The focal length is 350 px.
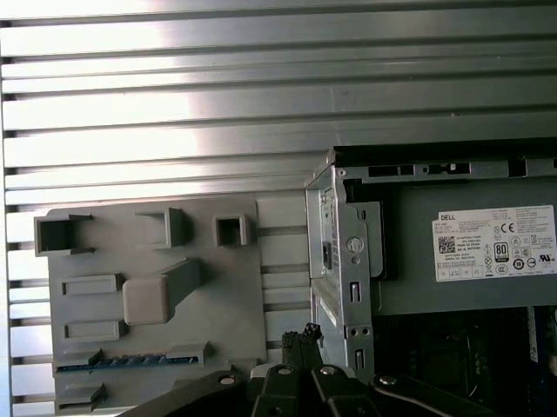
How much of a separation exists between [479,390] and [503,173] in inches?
10.28

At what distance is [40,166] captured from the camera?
1.197ft

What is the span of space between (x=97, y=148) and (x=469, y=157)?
34.8 centimetres

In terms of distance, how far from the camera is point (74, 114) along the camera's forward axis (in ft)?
1.20

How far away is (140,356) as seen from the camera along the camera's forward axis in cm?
34.6

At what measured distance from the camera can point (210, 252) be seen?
35.8 cm

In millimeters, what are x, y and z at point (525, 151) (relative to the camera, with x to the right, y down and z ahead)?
(146, -36, 200)

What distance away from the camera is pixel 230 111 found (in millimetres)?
368

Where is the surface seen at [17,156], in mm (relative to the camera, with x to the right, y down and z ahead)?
(-277, -60, 364)

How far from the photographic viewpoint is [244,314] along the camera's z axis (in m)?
0.36

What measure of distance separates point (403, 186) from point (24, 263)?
0.38 metres

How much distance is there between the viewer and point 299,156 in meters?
0.37

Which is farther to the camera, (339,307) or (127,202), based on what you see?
(127,202)

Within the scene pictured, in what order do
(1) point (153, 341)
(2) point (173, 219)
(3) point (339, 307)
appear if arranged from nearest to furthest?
(3) point (339, 307), (2) point (173, 219), (1) point (153, 341)

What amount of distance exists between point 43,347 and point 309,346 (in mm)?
343

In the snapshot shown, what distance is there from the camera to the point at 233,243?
35.8cm

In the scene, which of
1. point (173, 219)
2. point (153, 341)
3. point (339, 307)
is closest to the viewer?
point (339, 307)

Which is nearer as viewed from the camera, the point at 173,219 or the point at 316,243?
the point at 173,219

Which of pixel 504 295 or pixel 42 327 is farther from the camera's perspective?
pixel 42 327

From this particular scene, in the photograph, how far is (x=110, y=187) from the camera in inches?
14.31

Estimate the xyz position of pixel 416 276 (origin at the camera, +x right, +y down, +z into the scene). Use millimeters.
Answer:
(84, 39, 208)

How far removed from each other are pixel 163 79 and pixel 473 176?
31.6 centimetres

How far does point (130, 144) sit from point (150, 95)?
0.06 m
